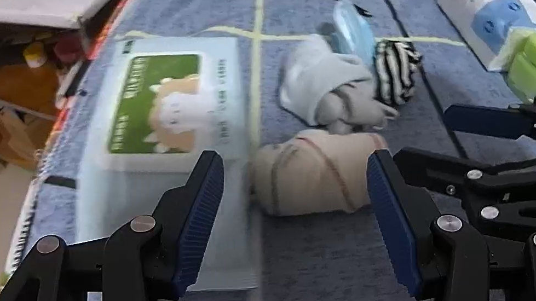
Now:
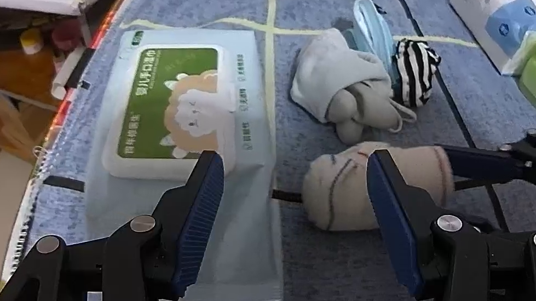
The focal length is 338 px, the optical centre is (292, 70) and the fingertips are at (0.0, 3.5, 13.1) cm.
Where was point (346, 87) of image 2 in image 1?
[333, 90]
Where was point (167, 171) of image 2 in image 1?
[151, 165]
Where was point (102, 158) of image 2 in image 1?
[95, 156]
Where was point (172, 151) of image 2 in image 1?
[155, 147]
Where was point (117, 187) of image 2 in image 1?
[107, 180]
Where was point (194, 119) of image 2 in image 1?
[175, 118]
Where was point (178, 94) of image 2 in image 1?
[162, 96]
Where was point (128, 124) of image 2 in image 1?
[117, 124]
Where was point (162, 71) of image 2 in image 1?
[149, 77]
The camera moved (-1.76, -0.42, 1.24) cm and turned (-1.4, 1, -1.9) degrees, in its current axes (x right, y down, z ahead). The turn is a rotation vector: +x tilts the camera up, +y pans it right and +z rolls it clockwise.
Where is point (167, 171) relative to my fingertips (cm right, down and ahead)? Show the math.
Same point in image 1: (151, 165)
Lens distortion: too large to triangulate
Estimated depth ≈ 13.4 cm
Right of the camera ≈ -5.4 cm
Down from the camera ≈ 4.3 cm
From the fingertips = (right, down, depth) - fingertips = (-5.4, 4.3, 13.4) - (0.0, 3.5, 13.1) = (-5.4, 0.8, 0.3) cm
Would the fingertips close on that exact spot? no
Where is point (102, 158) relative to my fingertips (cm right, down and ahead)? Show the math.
Same point in image 1: (95, 156)
Lens distortion: too large to triangulate
Estimated depth ≈ 13.3 cm
Right of the camera ≈ -8.7 cm
Down from the camera ≈ 4.0 cm
From the fingertips = (right, down, depth) - fingertips = (-8.7, 4.0, 13.3) - (0.0, 3.5, 13.1) = (-8.7, 0.5, 0.2) cm
Would the fingertips close on that exact spot? no
